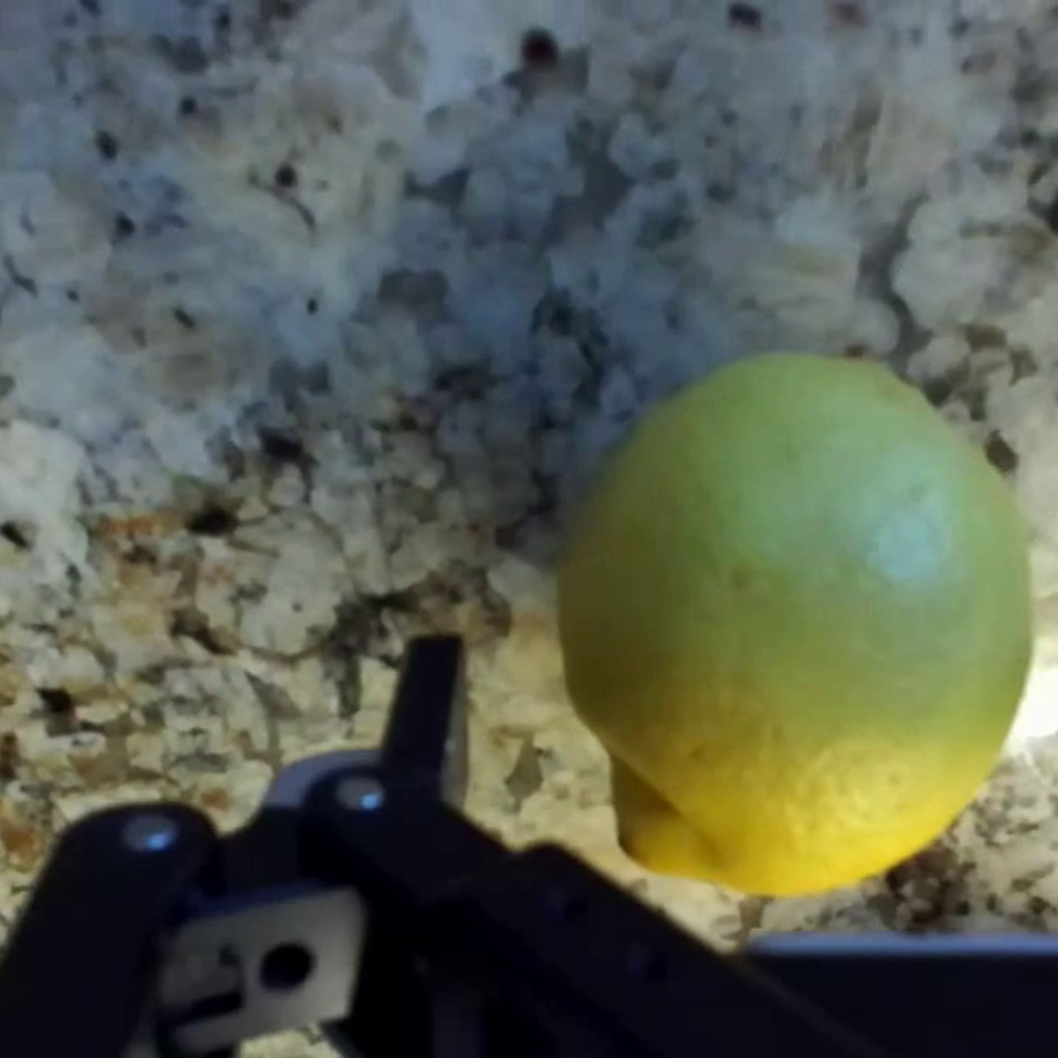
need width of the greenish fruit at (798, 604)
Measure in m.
0.058 m
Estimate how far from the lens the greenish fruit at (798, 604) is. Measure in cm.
13.0 cm
